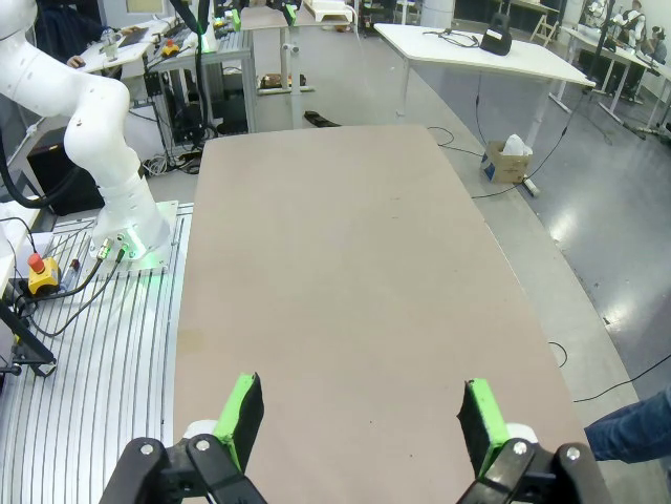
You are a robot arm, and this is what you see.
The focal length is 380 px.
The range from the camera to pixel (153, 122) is 7 feet.
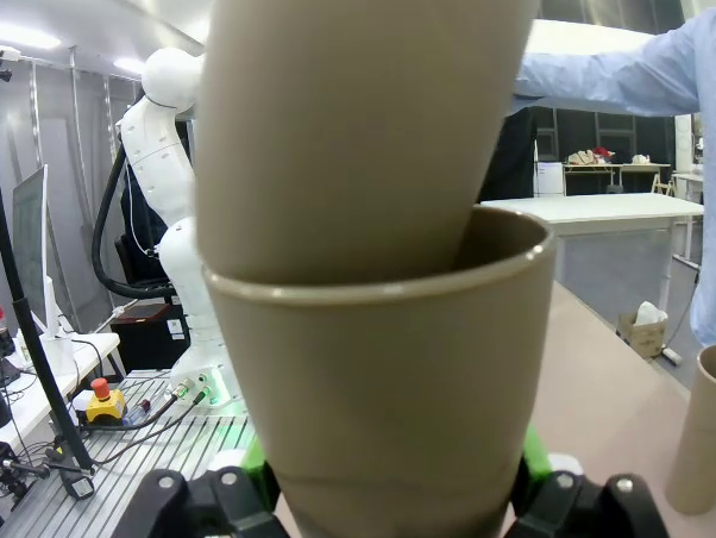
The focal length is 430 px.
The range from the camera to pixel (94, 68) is 12 feet.
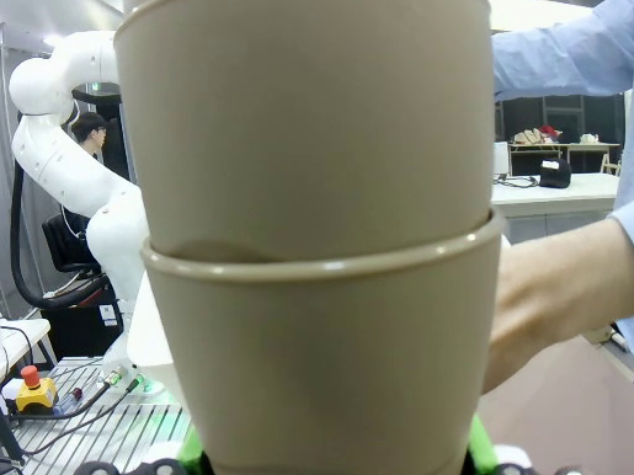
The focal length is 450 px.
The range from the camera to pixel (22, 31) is 11 feet.
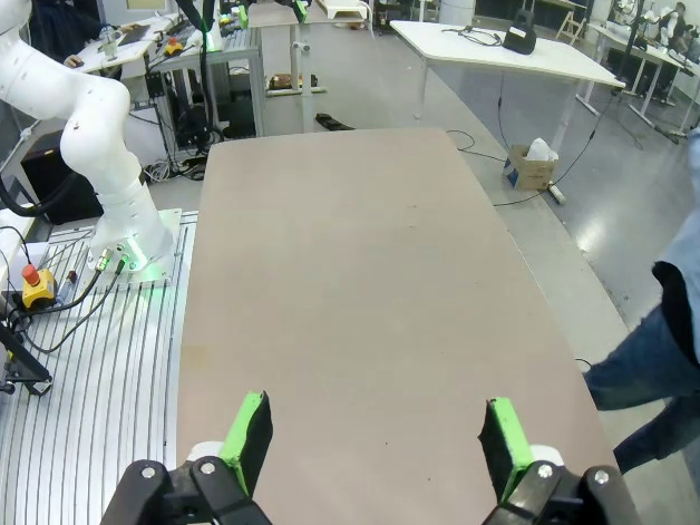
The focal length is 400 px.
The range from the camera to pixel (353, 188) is 3 feet.
